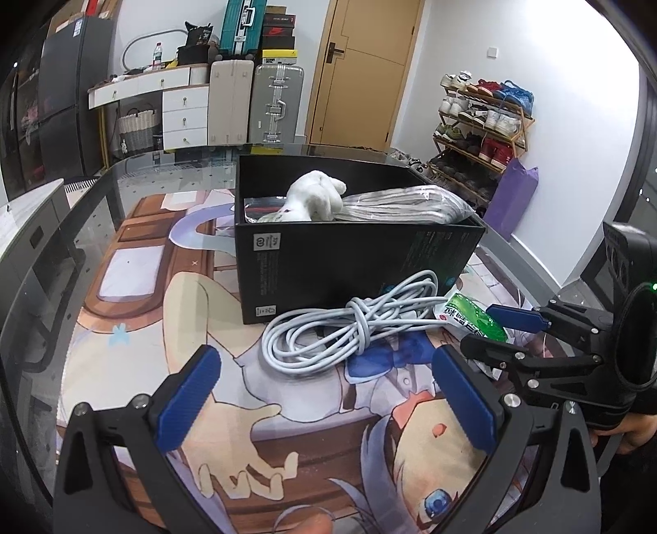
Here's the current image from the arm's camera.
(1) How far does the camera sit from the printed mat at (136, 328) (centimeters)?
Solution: The picture puts the printed mat at (136, 328) at a depth of 13.0 cm.
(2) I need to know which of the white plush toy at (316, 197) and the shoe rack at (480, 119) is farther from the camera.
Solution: Between the white plush toy at (316, 197) and the shoe rack at (480, 119), the more distant from the lens is the shoe rack.
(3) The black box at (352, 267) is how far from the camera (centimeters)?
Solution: Along the camera's viewing axis, the black box at (352, 267) is 15.0 cm out.
